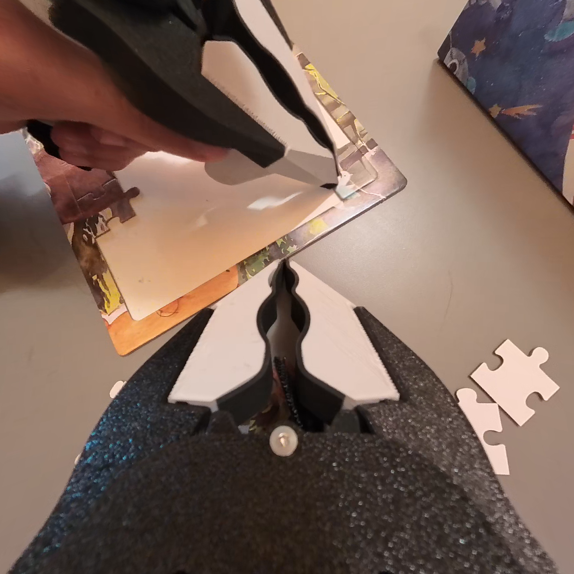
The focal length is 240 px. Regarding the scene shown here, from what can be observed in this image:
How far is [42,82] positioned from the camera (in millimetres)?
77

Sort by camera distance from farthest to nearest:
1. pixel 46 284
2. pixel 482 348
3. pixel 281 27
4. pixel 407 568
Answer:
pixel 46 284 > pixel 482 348 > pixel 281 27 > pixel 407 568

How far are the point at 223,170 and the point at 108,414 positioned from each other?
0.400ft

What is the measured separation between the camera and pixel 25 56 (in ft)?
0.237

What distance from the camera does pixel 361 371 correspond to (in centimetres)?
7.1

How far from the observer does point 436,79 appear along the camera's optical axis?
0.581ft

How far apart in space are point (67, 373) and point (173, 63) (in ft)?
0.571

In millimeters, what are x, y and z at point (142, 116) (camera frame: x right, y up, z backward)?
(-52, 62, -87)

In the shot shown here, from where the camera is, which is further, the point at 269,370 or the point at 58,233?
the point at 58,233

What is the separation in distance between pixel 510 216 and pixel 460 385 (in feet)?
0.365

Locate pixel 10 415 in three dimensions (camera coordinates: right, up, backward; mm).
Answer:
(-166, -77, -144)

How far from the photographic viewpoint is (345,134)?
0.564 feet

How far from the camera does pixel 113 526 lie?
0.133 feet

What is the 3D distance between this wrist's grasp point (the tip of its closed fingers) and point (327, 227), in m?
0.037

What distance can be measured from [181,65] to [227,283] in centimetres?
10.5

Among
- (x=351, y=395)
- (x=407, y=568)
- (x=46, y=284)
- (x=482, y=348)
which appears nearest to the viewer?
(x=407, y=568)

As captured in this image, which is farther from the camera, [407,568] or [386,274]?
[386,274]

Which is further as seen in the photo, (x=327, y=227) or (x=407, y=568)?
(x=327, y=227)

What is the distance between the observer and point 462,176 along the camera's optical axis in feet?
0.528

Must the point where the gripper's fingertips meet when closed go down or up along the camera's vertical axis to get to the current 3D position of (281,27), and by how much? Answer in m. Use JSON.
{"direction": "up", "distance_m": 0.105}

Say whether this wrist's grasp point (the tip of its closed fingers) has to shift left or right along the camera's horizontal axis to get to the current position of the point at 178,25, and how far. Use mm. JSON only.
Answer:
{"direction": "left", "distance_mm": 31}

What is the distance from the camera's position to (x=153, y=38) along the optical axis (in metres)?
0.064

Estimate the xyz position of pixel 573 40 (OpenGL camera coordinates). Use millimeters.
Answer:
(148, 128, -125)

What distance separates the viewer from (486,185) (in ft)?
0.520

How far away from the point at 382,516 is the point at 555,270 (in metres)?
0.185

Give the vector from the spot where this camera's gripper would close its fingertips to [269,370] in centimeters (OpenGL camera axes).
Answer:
(-0.4, -4.0, 7.9)

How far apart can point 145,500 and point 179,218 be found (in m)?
0.156
